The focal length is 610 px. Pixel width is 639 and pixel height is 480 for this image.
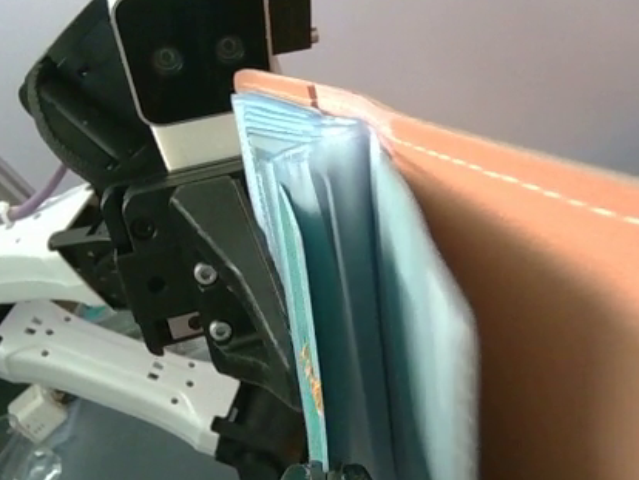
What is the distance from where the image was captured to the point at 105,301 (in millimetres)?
351

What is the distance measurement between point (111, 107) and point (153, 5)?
95 millimetres

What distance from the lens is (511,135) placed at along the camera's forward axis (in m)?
0.68

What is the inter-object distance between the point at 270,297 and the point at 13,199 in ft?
2.20

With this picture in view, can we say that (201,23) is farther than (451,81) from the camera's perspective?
No

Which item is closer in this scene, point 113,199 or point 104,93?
point 113,199

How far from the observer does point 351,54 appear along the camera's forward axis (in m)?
0.63

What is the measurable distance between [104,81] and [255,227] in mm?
117

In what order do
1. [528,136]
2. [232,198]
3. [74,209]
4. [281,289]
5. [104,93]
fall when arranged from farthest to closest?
[528,136] → [74,209] → [104,93] → [232,198] → [281,289]

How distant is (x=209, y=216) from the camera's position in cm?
17.4

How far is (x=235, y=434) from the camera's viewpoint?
18.02 inches

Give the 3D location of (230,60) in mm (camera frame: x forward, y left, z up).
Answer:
(179, 26, 51)

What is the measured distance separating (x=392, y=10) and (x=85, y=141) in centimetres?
43.5

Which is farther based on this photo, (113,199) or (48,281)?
(48,281)

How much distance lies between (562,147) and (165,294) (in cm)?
59.1

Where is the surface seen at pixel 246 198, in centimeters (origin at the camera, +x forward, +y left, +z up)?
(17.8, 2.1, 1.2)

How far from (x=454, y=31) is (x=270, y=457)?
440 millimetres

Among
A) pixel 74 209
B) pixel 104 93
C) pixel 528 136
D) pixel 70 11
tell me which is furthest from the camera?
pixel 528 136

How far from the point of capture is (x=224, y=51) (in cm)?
17.6

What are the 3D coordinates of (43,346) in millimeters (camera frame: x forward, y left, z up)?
(468, 215, -83)

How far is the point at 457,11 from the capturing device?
1.980ft

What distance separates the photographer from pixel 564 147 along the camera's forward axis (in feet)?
2.25

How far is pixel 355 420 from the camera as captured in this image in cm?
10.9
